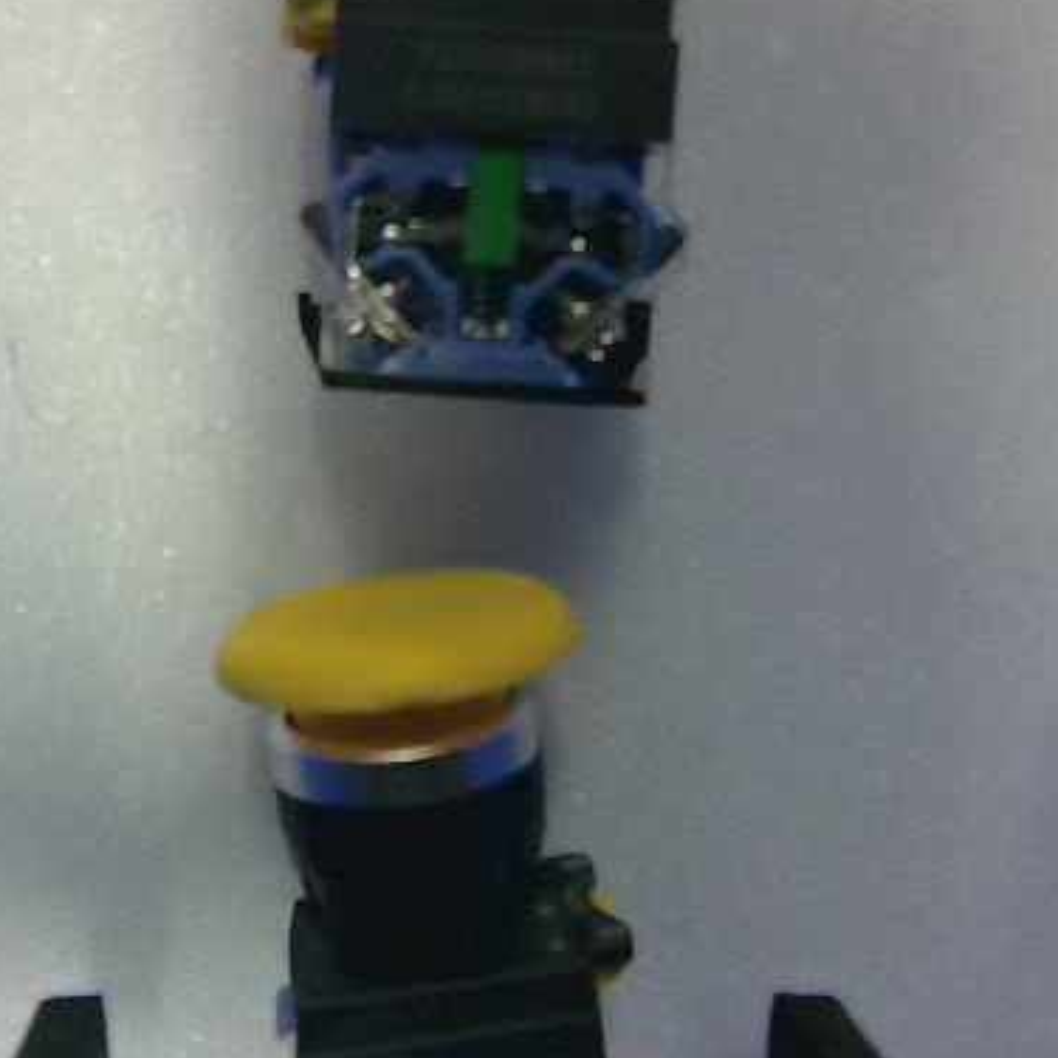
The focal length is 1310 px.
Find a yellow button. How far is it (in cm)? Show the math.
Pixel: (404, 639)
Endpoints: (217, 664), (572, 620)
Size in pixels = √((572 - 217)² + (664 - 620)²) = 358 px
Actual size ≈ 3.9 cm
Distance = focal length × actual size / size in pixels = 1310 × 3.9 / 358 = 14.3 cm
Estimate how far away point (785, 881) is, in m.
0.169
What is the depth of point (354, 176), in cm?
12.5
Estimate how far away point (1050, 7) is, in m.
0.152
